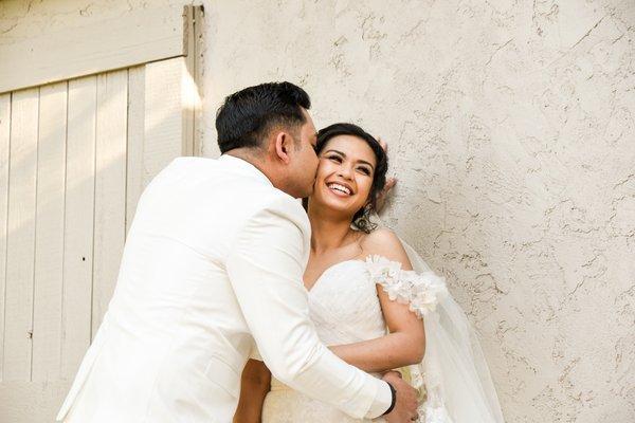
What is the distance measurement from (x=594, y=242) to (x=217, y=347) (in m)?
1.48

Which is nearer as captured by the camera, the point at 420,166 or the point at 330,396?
the point at 330,396

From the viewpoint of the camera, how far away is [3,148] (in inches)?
179

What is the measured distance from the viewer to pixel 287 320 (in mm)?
2240

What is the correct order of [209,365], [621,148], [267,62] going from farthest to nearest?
1. [267,62]
2. [621,148]
3. [209,365]

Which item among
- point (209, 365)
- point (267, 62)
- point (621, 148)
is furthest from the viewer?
point (267, 62)

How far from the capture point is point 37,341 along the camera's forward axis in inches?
169

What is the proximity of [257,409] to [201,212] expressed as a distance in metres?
0.98

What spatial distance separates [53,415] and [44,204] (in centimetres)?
108

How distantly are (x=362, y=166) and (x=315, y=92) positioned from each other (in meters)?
0.67

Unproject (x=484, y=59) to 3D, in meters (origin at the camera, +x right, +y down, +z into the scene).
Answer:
(0.66, -0.60, 3.31)

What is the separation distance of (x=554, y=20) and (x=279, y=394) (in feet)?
5.67

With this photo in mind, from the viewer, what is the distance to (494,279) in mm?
3221

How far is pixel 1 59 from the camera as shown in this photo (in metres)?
4.57

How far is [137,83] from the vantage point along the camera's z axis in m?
4.20

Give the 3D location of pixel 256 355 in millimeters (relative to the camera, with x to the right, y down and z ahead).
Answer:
(-196, 465, 2682)

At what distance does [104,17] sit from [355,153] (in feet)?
6.11

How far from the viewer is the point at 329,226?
3.28m

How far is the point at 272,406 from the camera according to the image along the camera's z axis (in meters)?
2.98

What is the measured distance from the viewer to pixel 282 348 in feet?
7.33

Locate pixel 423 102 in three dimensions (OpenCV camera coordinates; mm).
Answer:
(443, -456, 3467)

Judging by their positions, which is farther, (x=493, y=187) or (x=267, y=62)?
(x=267, y=62)

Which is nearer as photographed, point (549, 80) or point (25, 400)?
point (549, 80)
